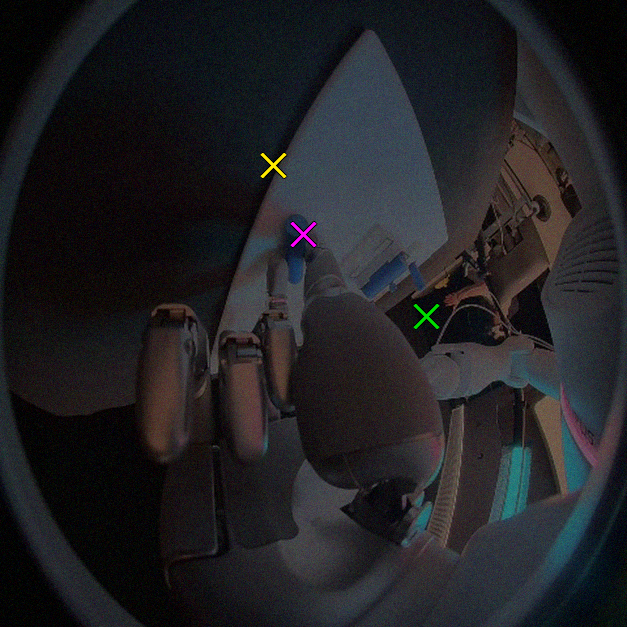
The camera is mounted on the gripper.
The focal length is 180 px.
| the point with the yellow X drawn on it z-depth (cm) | 7.3 |
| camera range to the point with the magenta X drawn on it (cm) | 10.0 |
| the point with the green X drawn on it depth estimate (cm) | 222.3 |
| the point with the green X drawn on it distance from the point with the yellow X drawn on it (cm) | 276.5 |
